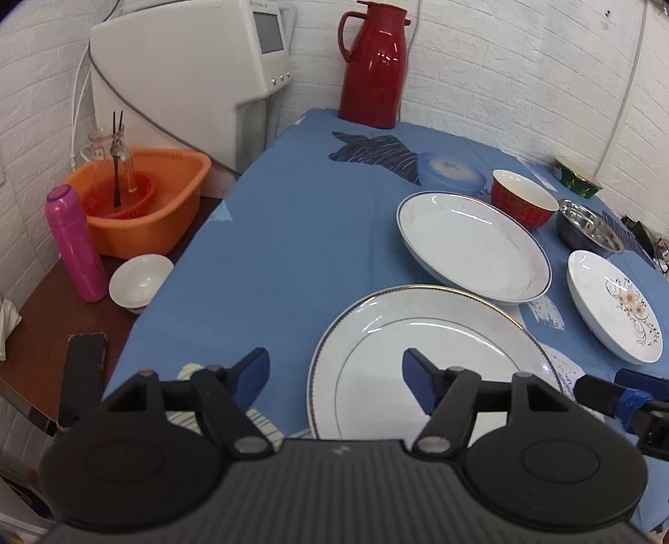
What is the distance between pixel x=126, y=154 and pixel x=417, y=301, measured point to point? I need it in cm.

About 56.7 cm, straight-line.

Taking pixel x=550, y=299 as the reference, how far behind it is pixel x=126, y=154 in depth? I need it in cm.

It's 14.8 cm farther away.

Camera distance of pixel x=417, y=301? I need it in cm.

That's 21.5 cm.

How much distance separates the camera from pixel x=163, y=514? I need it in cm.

Estimated at 3.5 cm.

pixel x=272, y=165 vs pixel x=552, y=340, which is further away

Pixel x=272, y=165, I'd say.

